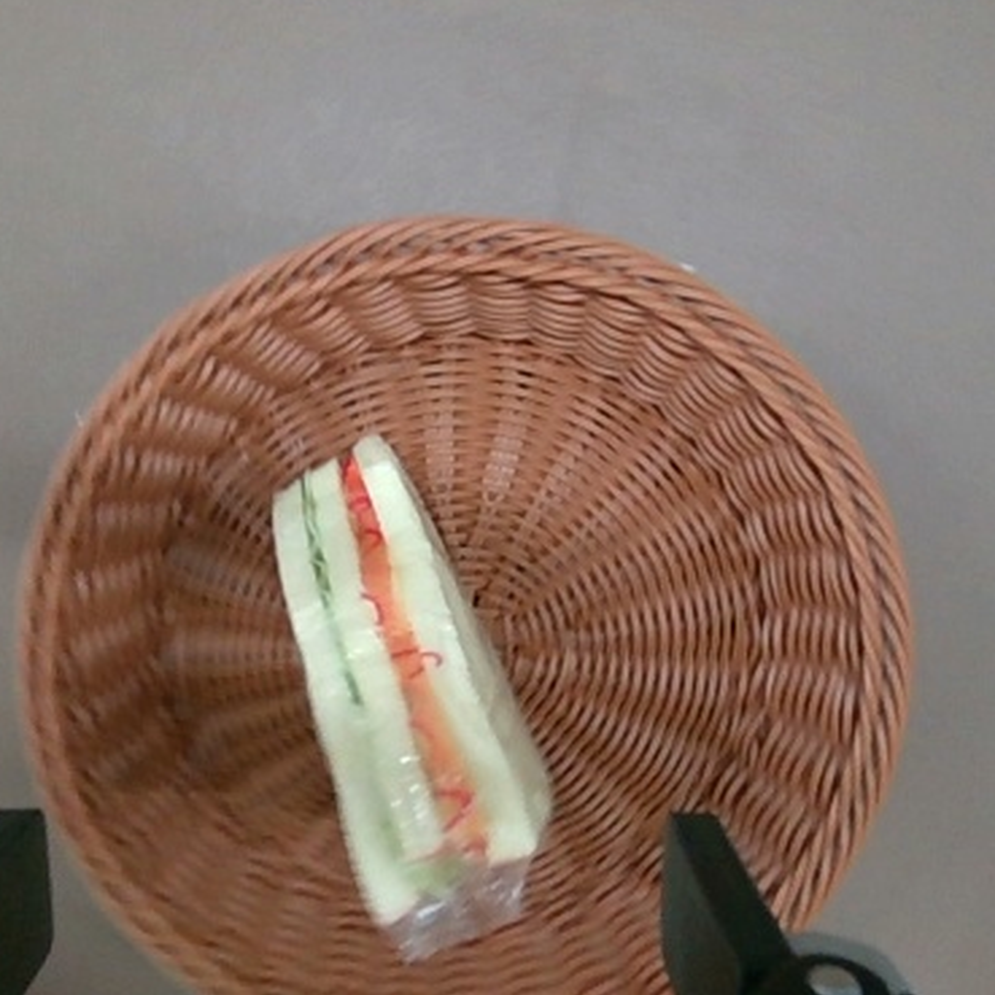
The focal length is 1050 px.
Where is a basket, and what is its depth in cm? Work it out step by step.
Location: (759, 484)
Edge pixels: (22, 647), (910, 647)
Size in pixels = 910 - 22 = 888 px
Actual size ~ 28.7 cm
Depth = focal length * actual size / size in pixels = 1050 * 28.7 / 888 = 33.9 cm
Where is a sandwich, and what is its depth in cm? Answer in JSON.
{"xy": [408, 705], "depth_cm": 29.4}
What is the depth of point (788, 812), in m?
0.358
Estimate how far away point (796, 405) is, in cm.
32.4
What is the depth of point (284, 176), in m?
0.369
